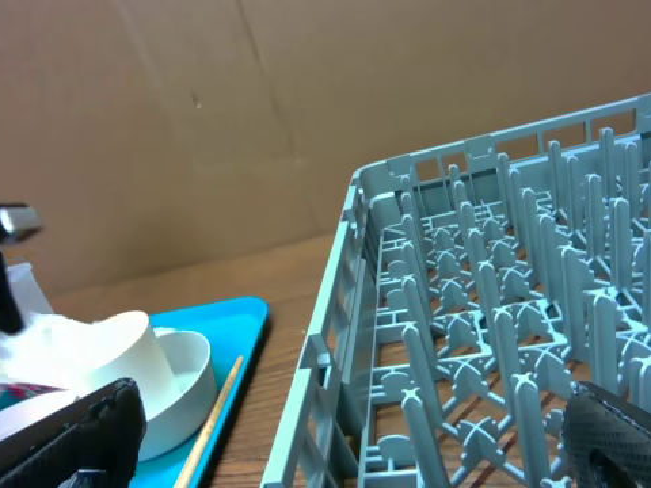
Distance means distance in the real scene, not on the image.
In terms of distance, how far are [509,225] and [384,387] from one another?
28.2 centimetres

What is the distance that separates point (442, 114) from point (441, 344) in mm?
318

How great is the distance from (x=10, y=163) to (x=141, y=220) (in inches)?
7.98

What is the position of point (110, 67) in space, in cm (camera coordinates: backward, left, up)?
(-58.0, 27.6, 22.8)

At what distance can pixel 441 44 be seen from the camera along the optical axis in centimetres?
51.5

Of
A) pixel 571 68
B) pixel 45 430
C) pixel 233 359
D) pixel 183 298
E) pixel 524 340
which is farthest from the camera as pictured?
pixel 183 298

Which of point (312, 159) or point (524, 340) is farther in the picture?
point (312, 159)

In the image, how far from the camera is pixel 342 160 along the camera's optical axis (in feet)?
1.970

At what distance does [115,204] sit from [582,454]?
2.321 ft

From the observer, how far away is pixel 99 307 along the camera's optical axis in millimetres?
687

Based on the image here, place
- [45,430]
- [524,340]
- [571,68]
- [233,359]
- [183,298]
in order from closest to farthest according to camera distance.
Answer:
[45,430], [524,340], [233,359], [571,68], [183,298]

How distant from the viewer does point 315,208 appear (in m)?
0.640

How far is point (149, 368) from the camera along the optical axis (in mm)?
356

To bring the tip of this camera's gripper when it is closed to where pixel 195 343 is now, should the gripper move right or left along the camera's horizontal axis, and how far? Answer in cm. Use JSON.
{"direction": "left", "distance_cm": 12.2}

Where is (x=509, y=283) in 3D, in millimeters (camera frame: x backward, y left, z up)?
(-364, -156, -34)

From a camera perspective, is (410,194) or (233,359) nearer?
(233,359)

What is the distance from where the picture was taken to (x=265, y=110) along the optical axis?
0.581 meters

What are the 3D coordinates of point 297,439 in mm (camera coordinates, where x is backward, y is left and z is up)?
(-176, 11, -78)

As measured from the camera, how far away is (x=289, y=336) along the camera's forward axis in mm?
452

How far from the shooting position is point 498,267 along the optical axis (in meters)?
0.418

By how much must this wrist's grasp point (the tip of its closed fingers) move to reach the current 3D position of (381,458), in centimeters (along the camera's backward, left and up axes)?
(-15.3, -2.7, -8.7)

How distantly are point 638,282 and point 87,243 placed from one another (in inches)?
29.20

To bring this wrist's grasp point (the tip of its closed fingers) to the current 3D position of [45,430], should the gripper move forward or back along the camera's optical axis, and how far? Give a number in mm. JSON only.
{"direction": "back", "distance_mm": 23}

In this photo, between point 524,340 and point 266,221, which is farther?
point 266,221

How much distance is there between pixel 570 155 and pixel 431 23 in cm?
22.0

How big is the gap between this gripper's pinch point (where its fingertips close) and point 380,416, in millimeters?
229

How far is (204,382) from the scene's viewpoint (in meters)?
0.371
